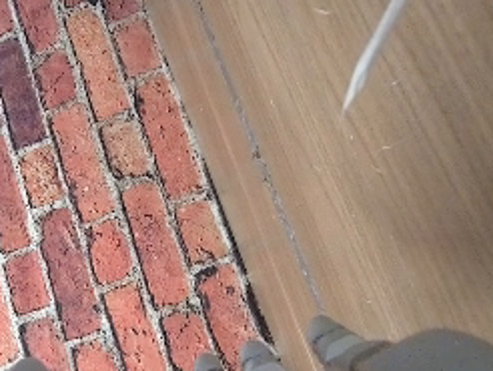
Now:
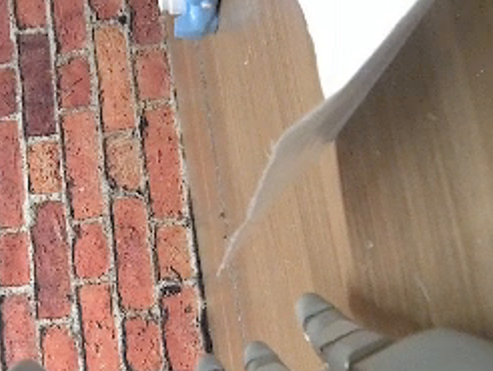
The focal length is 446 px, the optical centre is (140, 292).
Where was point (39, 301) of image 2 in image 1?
[63, 321]
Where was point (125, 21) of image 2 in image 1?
[96, 0]
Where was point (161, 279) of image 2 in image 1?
[193, 264]
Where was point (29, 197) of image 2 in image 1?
[30, 212]
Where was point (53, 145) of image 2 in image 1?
[46, 150]
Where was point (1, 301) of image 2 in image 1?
[23, 331]
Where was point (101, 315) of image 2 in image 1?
[134, 320]
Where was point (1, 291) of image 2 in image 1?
[21, 320]
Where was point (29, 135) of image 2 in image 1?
[18, 147]
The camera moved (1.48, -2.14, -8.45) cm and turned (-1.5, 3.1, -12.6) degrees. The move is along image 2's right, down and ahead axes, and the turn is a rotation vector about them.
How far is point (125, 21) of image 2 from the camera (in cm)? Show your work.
Same point in image 1: (96, 0)
Lens distortion: small, but non-square pixels can throw off triangulation
Estimated depth ~ 80.8 cm
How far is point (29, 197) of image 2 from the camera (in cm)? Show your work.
Same point in image 1: (30, 212)
Lens distortion: small, but non-square pixels can throw off triangulation
Estimated depth ~ 77.4 cm
